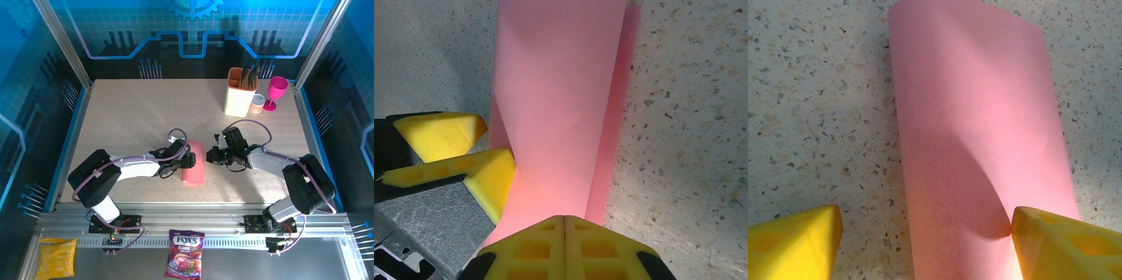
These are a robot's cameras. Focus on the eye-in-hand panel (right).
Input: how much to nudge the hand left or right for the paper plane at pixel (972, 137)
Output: right by 17 millimetres
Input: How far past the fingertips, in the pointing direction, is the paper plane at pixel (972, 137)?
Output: approximately 12 millimetres
